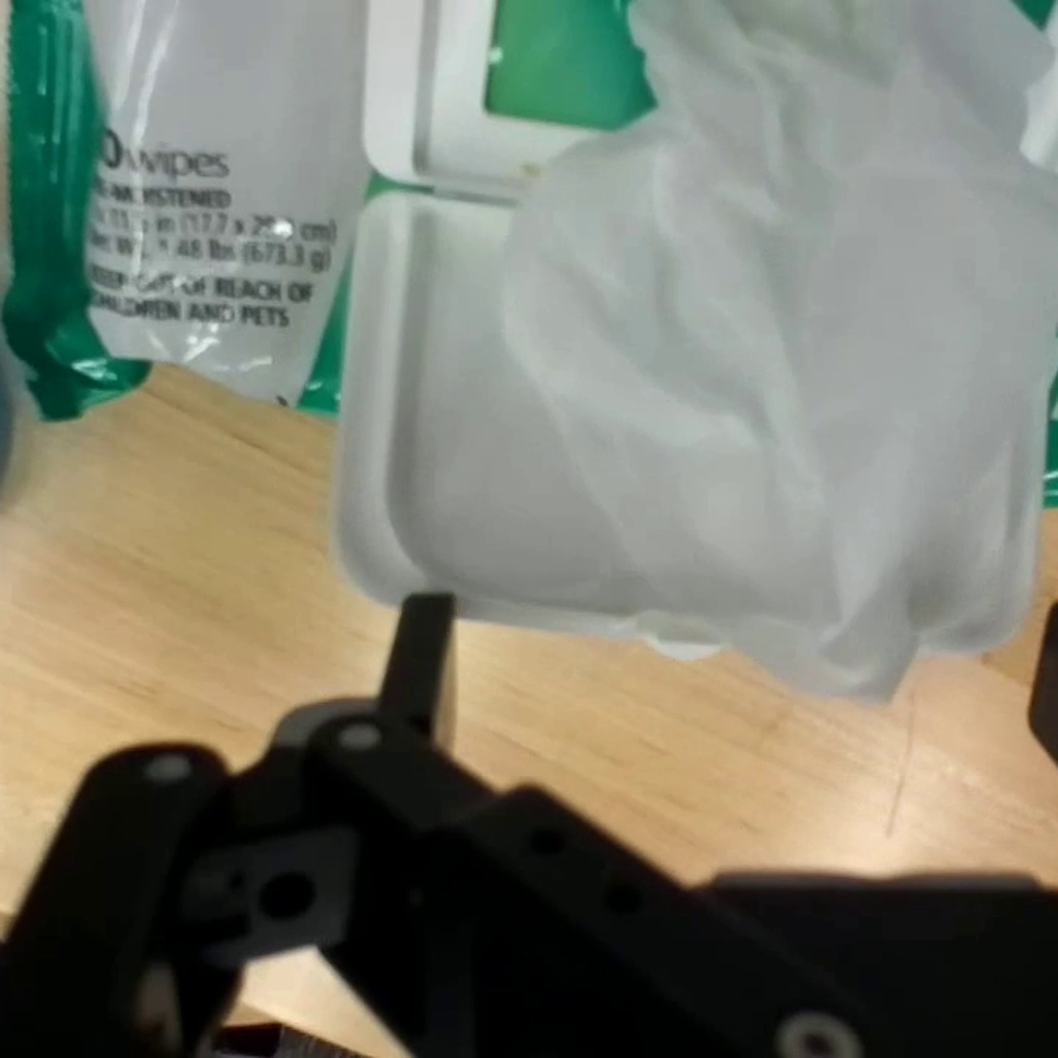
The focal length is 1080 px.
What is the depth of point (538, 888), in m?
0.085
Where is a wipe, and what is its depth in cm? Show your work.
Pixel: (791, 274)
Edge pixels: (504, 348), (1057, 348)
Size in pixels = 1057 − 504 = 553 px
True size ≈ 7.4 cm
Depth = focal length × true size / size in pixels = 1080 × 7.4 / 553 = 14.5 cm
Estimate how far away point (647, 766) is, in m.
0.272
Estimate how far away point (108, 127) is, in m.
0.149
